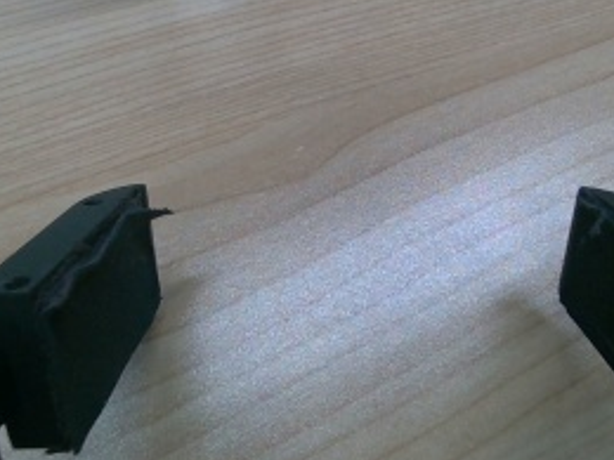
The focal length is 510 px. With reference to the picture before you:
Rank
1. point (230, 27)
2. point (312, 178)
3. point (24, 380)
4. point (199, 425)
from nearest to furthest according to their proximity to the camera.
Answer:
point (24, 380) → point (199, 425) → point (312, 178) → point (230, 27)

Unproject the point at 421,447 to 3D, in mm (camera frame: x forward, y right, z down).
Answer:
(96, 22, 41)

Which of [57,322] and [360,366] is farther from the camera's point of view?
[360,366]

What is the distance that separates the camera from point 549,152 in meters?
0.125

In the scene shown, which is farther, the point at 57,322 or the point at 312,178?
the point at 312,178

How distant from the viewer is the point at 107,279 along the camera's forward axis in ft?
0.245

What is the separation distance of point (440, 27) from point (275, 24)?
0.047m

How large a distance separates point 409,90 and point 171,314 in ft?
0.268

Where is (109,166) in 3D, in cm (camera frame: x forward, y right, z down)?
(12.3, -4.7, -1.5)

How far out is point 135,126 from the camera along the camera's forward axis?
0.128 meters

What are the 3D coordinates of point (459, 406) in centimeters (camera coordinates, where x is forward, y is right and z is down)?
(9.9, 3.0, 3.5)

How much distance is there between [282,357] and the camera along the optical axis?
103 mm

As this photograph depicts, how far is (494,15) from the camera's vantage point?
0.478 ft

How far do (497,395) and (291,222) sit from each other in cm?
5.6

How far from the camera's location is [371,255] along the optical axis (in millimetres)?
113

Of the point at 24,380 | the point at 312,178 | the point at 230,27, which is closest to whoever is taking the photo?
the point at 24,380

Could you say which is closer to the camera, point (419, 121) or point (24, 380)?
point (24, 380)

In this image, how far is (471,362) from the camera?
0.103 meters

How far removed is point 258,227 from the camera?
0.116m

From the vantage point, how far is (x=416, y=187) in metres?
0.121

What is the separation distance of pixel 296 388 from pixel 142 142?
0.069 m

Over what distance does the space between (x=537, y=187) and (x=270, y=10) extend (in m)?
0.088

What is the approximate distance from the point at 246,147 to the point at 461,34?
7.1cm
